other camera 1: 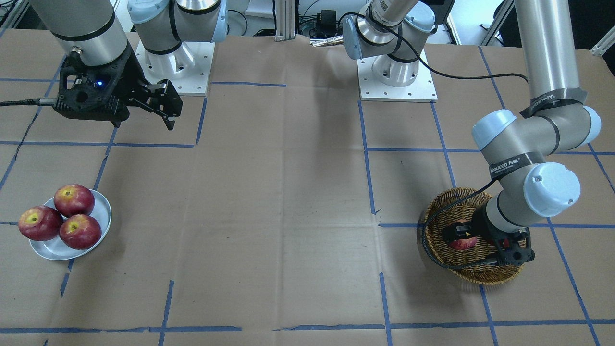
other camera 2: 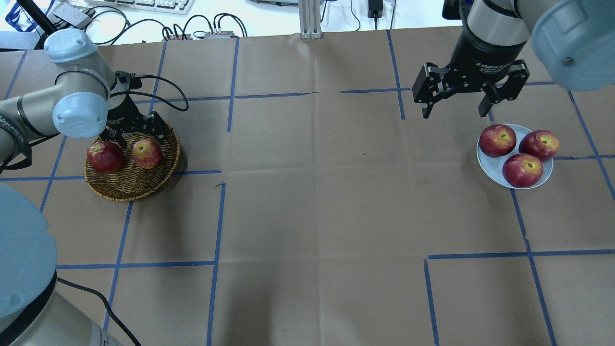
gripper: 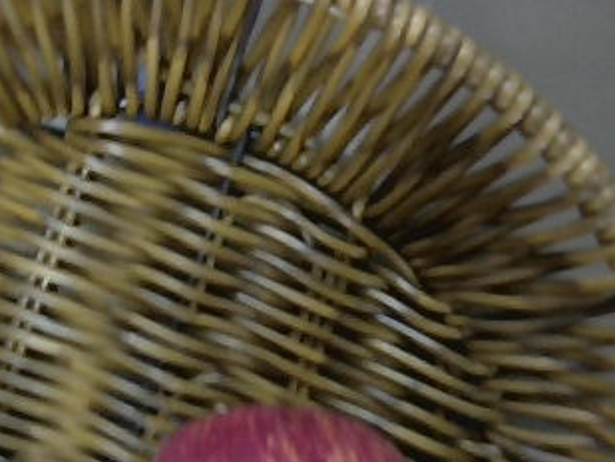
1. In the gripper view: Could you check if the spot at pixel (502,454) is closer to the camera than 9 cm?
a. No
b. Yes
a.
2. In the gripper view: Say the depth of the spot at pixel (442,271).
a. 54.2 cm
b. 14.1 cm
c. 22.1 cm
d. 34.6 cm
c.
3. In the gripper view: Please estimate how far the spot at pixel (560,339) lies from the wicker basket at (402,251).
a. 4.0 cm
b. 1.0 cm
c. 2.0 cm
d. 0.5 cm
a.
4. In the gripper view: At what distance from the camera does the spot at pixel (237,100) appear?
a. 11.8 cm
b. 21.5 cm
b.
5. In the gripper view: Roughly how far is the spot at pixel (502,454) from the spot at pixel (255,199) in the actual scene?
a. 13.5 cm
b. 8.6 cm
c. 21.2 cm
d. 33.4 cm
b.
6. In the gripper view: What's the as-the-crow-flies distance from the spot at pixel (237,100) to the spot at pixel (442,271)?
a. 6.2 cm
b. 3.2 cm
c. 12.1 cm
a.
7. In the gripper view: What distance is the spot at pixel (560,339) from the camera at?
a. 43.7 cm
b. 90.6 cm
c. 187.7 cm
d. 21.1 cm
d.
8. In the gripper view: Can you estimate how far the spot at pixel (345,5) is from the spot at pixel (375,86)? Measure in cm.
2.2 cm
